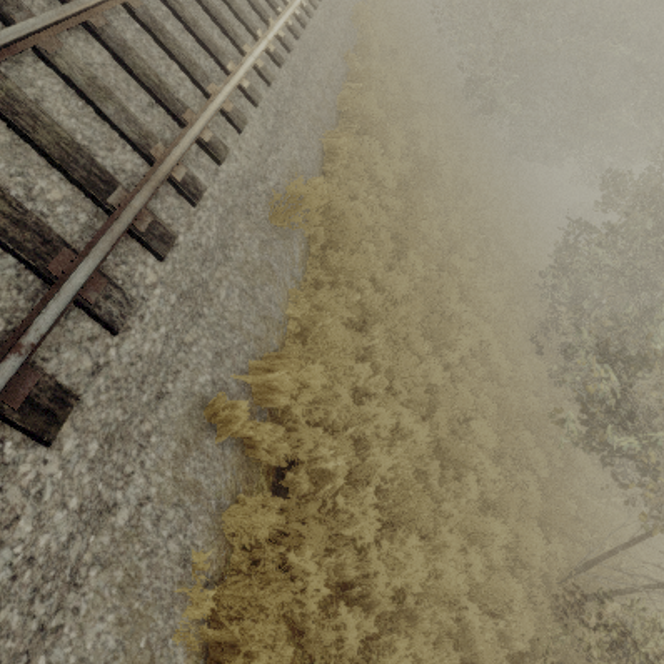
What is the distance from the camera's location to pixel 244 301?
556 centimetres

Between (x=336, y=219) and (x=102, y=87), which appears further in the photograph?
(x=336, y=219)

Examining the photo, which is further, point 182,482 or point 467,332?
point 467,332

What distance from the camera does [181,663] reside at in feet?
11.4

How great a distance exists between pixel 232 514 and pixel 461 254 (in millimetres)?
11958

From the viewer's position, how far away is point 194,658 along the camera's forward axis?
3635mm

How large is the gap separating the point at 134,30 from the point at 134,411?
4.63 m

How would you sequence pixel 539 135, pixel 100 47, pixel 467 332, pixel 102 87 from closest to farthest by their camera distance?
pixel 102 87 → pixel 100 47 → pixel 467 332 → pixel 539 135

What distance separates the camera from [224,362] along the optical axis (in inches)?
193

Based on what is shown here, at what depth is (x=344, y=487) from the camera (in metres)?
6.05

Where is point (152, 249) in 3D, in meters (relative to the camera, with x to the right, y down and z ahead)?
(-1.56, -0.72, 4.49)

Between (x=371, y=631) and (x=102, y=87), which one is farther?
(x=371, y=631)

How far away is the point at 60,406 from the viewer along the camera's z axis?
3.21 m

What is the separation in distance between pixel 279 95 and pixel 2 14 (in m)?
4.82

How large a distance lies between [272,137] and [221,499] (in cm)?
551

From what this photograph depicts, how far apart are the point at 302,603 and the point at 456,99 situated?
27.2 m

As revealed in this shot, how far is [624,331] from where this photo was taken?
1326 centimetres

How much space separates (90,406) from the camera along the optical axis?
3.44 m

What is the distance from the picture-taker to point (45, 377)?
321 centimetres

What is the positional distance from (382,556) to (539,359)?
1223 centimetres

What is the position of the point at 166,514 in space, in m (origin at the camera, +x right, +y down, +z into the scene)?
(-1.18, 1.28, 3.73)

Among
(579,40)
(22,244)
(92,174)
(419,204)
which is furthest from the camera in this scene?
(579,40)
